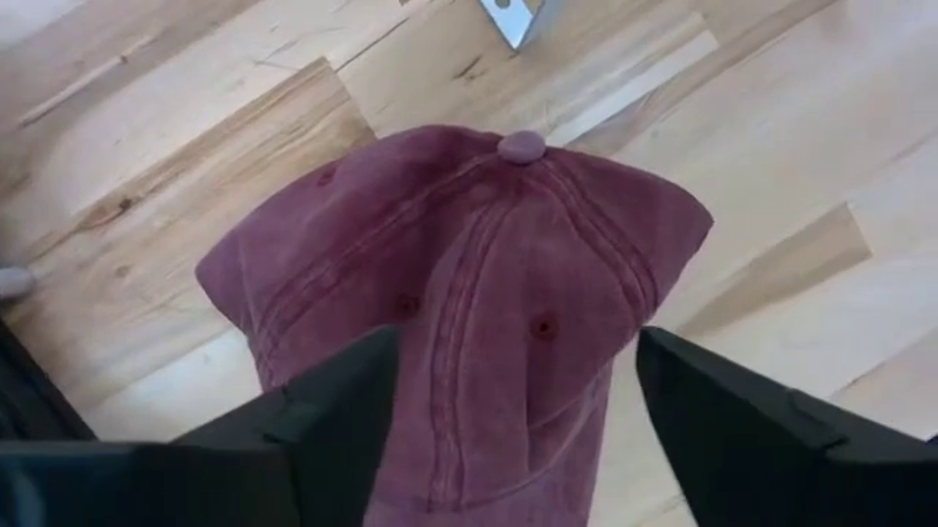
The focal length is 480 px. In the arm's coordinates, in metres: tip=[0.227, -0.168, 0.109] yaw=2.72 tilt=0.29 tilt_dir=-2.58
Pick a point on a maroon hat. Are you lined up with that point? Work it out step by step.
Maroon hat: pixel (506, 243)
Going straight down, the gripper lands at: (484, 315)
Offset right in the image ≈ 0.008 m
Offset up in the image ≈ 0.021 m
Image right, in the arm's axes = (cos(yaw), sin(yaw)) = (cos(2.72), sin(2.72)) = (-0.912, 0.409)
Image up, in the arm's axes = (-sin(yaw), cos(yaw)) = (-0.409, -0.912)
Move = offset right * image right + offset up * image up = 0.008 * (-0.912, 0.409) + 0.021 * (-0.409, -0.912) = (-0.016, -0.016) m
New position = tip + move = (0.227, -0.168) + (-0.016, -0.016) = (0.211, -0.184) m
Length of the move = sqrt((-0.016)^2 + (-0.016)^2) = 0.023 m
Lined up (within 0.02 m)? 0.023 >= 0.02, so no
